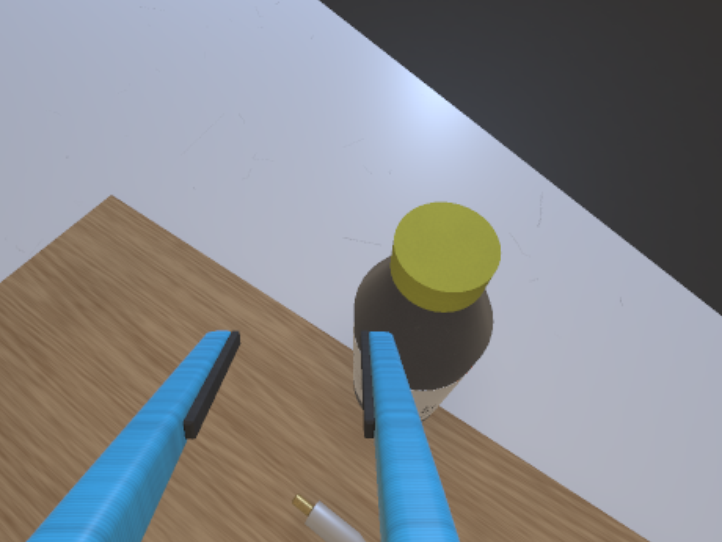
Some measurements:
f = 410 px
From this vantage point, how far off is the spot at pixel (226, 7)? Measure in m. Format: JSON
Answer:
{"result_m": 0.437}
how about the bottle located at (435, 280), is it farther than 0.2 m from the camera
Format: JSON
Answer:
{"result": false}
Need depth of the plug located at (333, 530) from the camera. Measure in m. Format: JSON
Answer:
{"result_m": 0.201}
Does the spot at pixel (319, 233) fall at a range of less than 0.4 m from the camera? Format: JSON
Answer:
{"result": true}
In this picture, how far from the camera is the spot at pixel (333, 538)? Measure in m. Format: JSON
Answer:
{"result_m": 0.200}
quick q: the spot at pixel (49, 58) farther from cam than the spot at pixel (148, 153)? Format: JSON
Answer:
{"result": true}
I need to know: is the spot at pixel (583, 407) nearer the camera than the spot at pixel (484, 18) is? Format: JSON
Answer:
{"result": true}
